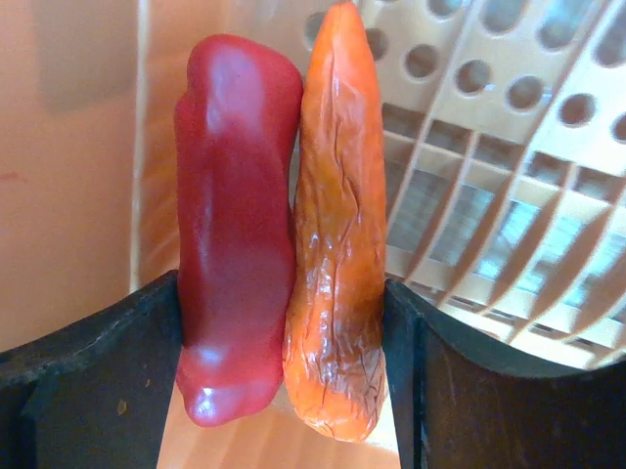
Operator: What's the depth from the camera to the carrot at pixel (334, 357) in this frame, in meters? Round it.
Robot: 0.13 meters.
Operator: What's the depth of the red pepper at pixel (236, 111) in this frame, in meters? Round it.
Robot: 0.11 meters.
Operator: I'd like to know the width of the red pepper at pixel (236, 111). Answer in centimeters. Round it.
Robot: 3 centimeters.
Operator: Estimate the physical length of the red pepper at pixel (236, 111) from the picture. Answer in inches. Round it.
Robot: 4 inches.
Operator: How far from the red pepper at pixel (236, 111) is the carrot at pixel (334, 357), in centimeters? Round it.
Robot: 8 centimeters.
